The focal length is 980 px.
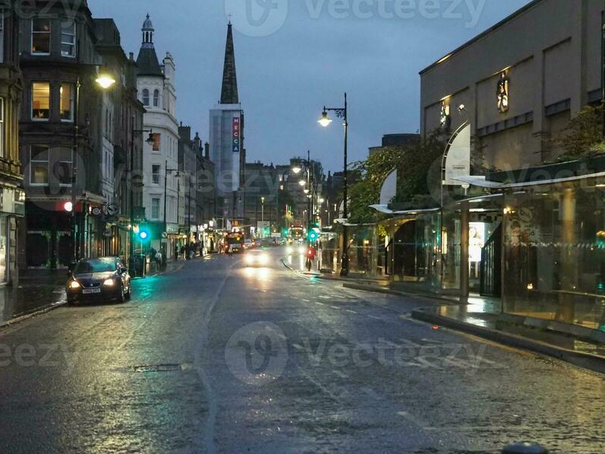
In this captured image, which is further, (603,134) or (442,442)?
(603,134)

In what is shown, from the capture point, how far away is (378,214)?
48792 mm

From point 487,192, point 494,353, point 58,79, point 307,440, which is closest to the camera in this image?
point 307,440

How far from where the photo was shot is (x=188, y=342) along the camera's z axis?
18762mm

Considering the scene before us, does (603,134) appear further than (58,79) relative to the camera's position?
No

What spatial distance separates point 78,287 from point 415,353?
1677cm

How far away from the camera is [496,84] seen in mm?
46032

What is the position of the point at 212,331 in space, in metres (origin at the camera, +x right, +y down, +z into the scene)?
(-1.92, 2.24, 20.97)

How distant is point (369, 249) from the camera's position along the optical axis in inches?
2154

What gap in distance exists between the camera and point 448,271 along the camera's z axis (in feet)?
120

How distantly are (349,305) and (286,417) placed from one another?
65.3ft

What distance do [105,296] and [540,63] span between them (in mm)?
20432

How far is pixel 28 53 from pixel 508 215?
39.4 metres

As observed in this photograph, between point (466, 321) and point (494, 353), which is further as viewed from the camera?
point (466, 321)

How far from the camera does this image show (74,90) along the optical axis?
2248 inches

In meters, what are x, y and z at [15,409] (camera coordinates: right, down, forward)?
(-3.35, 2.13, 11.39)

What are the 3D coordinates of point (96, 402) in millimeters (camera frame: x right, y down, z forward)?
(-2486, 2123, 11831)

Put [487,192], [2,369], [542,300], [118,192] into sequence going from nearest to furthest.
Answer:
[2,369], [542,300], [487,192], [118,192]

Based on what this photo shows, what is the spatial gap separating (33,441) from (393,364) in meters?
7.14

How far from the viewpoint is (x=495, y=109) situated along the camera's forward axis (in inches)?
1831

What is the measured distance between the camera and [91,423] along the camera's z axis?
34.4 ft

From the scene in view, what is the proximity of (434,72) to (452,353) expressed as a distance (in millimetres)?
40969

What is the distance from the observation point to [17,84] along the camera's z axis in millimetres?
39798
